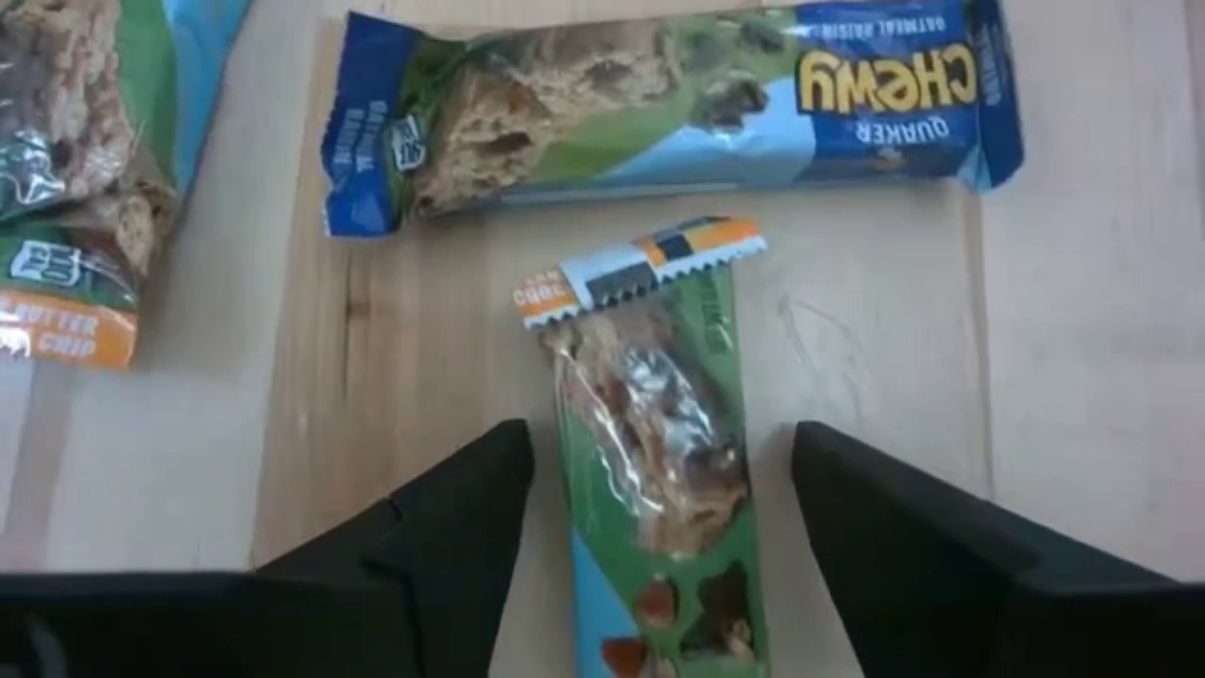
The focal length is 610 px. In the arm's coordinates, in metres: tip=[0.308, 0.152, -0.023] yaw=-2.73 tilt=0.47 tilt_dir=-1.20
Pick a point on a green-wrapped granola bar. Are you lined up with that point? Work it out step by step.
Green-wrapped granola bar: at (656, 443)
Going straight down, the gripper lands at: (663, 448)
Offset right in the image ≈ -0.003 m
Offset up in the image ≈ 0.001 m
Image right, in the arm's axes = (cos(yaw), sin(yaw)) = (cos(-2.73), sin(-2.73)) = (-0.916, -0.400)
Image up, in the arm's axes = (-sin(yaw), cos(yaw)) = (0.400, -0.916)
Move = offset right × image right + offset up × image up = -0.003 × (-0.916, -0.400) + 0.001 × (0.400, -0.916) = (0.003, 0.000) m
Target = tip + move = (0.308, 0.152) + (0.003, 0.000) = (0.311, 0.152) m
Length of the move = √(0.003² + 0.000²) = 0.003 m
Lined up (within 0.02 m)? 0.003 < 0.02, so yes
